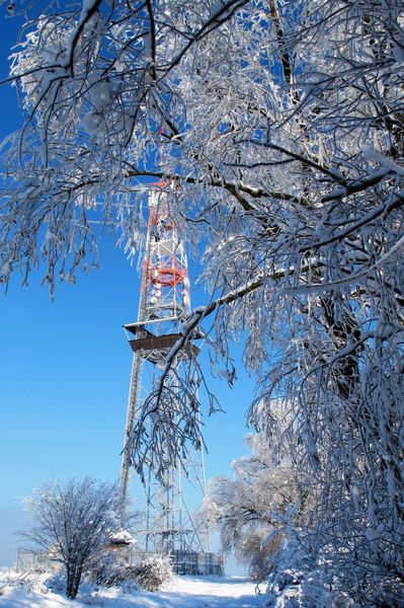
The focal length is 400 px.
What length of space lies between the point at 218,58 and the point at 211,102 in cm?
38

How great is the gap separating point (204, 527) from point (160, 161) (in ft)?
52.7

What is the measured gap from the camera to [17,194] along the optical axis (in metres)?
2.85

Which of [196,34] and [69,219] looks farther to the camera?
[69,219]

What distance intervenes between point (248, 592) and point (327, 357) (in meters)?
13.1

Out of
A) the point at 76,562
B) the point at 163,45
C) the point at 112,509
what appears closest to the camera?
the point at 163,45

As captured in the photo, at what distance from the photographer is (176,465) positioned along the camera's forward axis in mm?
3678

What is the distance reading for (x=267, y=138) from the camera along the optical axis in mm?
2734

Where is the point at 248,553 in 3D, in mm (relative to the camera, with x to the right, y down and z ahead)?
(1959, 10499, 17031)

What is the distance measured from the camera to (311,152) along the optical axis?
4.26m

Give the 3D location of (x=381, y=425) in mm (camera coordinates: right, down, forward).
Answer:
(1072, 724, 2422)

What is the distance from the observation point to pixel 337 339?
13.6 ft

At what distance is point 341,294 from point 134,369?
777 inches

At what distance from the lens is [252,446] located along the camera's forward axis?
58.3ft

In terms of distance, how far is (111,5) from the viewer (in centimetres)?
156

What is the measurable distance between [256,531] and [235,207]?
15.7m

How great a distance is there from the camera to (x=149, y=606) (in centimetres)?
1003

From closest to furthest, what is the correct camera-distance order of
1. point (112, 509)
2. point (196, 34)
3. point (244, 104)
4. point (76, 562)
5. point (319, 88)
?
1. point (196, 34)
2. point (319, 88)
3. point (244, 104)
4. point (76, 562)
5. point (112, 509)

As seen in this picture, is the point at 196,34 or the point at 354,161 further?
the point at 354,161

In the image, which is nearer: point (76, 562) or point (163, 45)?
point (163, 45)

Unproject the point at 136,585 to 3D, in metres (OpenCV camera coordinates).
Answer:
(-2.25, 9.60, 13.84)

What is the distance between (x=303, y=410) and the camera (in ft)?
10.4

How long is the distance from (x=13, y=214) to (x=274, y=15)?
3906 millimetres
